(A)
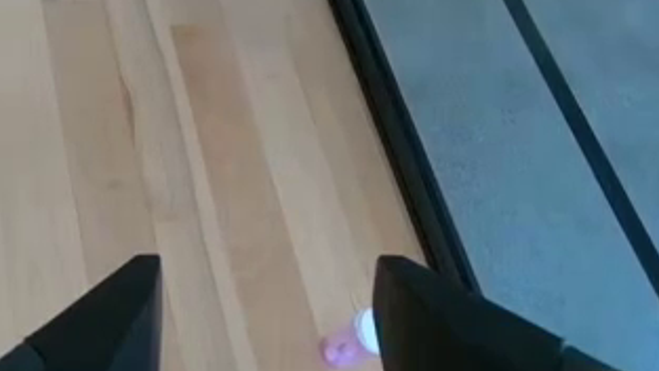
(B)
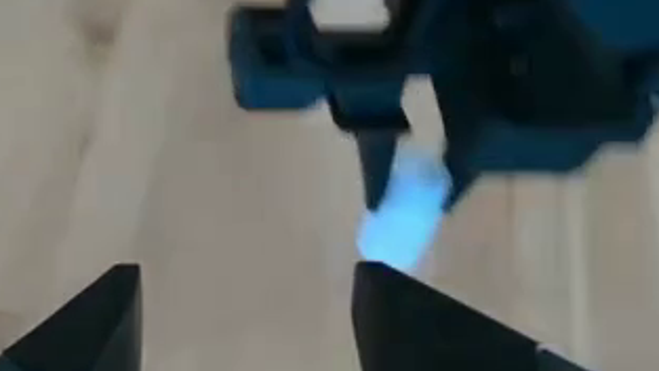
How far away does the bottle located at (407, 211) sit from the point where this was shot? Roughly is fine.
Maybe 0.32 meters.

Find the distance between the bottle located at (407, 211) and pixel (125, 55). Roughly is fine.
It's about 0.27 meters.

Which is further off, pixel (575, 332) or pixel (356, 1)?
It's pixel (356, 1).

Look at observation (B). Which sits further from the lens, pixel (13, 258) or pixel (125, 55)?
Pixel (125, 55), I'd say.

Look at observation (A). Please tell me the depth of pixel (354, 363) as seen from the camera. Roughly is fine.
Somewhere near 0.45 meters.

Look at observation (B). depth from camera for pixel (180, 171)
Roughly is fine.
Around 0.45 meters.

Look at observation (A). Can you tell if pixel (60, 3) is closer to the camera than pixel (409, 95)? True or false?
true

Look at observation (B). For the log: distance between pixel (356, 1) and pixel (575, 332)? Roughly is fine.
Straight line: 0.28 meters.

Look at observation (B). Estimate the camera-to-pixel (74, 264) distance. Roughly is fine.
I'd say 0.41 meters.

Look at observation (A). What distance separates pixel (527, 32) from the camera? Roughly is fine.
The depth is 2.13 meters.

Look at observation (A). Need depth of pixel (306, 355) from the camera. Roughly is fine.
Looks like 0.44 meters.

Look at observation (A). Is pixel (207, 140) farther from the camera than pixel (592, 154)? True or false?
false

